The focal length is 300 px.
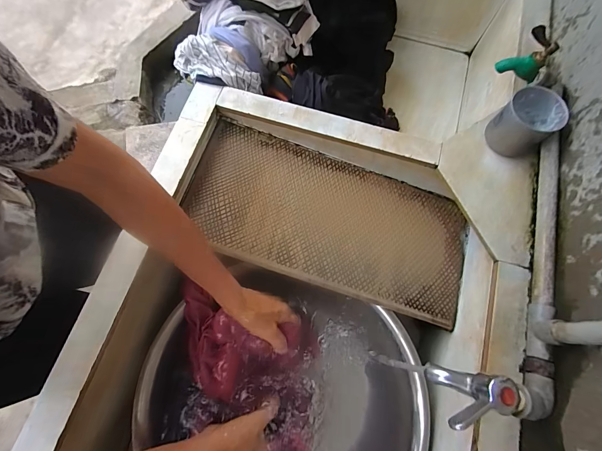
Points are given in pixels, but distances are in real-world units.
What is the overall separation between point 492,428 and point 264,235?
1.177 feet

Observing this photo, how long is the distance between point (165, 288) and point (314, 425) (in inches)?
11.60

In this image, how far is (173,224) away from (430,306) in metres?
0.383

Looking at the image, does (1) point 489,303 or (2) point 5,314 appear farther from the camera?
(1) point 489,303

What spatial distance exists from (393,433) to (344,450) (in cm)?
7.2

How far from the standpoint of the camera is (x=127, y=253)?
0.408m

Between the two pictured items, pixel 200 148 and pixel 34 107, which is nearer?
pixel 34 107

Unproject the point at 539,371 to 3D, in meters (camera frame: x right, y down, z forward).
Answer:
(0.247, 0.151, 0.308)

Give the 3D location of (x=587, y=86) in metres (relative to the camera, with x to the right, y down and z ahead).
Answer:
(0.368, -0.179, 0.381)

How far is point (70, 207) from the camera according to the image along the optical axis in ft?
1.583

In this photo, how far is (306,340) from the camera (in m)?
0.450

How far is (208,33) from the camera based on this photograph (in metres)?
0.469

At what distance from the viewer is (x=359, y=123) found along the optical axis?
45.2 centimetres

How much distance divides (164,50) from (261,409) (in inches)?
67.17

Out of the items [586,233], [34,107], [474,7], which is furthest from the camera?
[474,7]

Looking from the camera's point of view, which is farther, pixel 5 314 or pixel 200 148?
pixel 200 148

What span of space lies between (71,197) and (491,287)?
0.640 m

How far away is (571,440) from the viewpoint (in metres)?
0.276

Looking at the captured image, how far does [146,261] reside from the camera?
1.479ft

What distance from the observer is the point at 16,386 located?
0.414 m

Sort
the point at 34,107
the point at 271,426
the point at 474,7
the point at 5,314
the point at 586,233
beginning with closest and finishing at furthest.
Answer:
the point at 34,107 < the point at 5,314 < the point at 586,233 < the point at 271,426 < the point at 474,7

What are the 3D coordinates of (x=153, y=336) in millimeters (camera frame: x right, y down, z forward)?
(-222, 166, 449)

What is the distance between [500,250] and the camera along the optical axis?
0.396 metres
